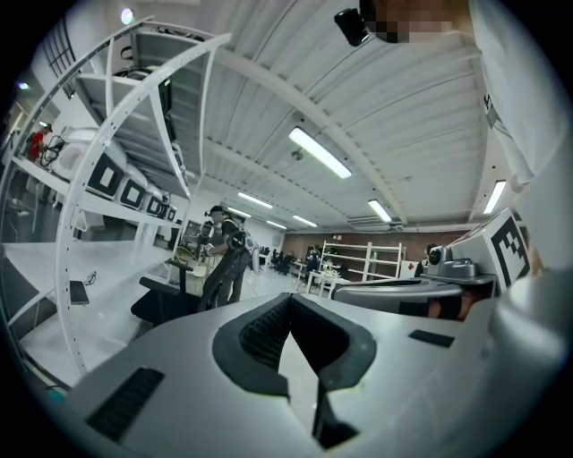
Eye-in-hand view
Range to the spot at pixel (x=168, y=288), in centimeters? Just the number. 59
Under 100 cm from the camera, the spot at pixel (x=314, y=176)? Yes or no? no
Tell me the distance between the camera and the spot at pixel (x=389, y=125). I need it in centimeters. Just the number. 129
